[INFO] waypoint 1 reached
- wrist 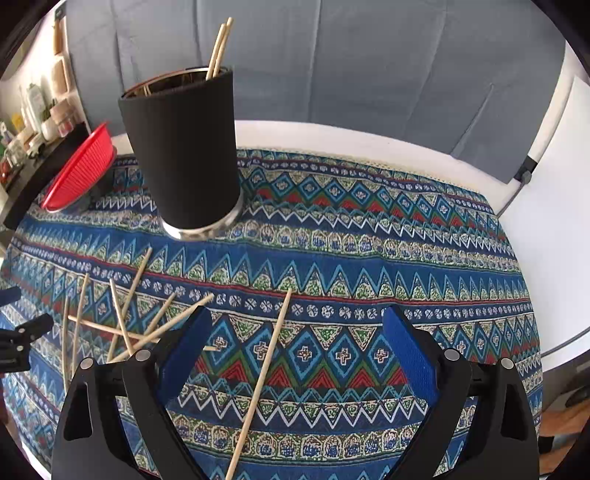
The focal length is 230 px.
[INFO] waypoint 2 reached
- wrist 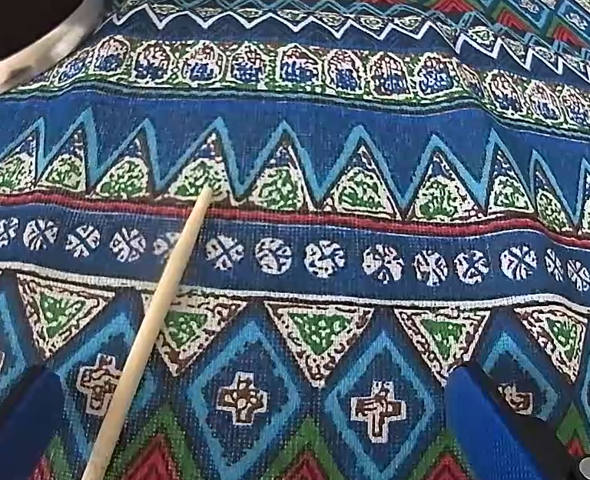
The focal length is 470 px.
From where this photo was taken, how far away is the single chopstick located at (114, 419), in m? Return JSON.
{"estimate_m": 0.105}
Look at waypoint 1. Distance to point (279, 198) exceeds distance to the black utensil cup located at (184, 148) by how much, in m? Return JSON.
{"estimate_m": 0.128}
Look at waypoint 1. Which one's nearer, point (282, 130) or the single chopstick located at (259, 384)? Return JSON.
{"estimate": "single chopstick located at (259, 384)"}
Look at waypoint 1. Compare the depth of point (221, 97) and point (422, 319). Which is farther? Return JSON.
{"estimate": "point (422, 319)"}
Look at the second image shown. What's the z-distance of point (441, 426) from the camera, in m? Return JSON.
{"estimate_m": 0.112}
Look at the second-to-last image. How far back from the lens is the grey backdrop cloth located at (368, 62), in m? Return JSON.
{"estimate_m": 0.276}
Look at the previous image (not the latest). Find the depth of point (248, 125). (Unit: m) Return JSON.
{"estimate_m": 0.396}
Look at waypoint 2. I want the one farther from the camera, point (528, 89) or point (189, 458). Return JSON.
{"estimate": "point (528, 89)"}
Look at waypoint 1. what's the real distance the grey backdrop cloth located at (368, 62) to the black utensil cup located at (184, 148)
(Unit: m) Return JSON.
{"estimate_m": 0.339}
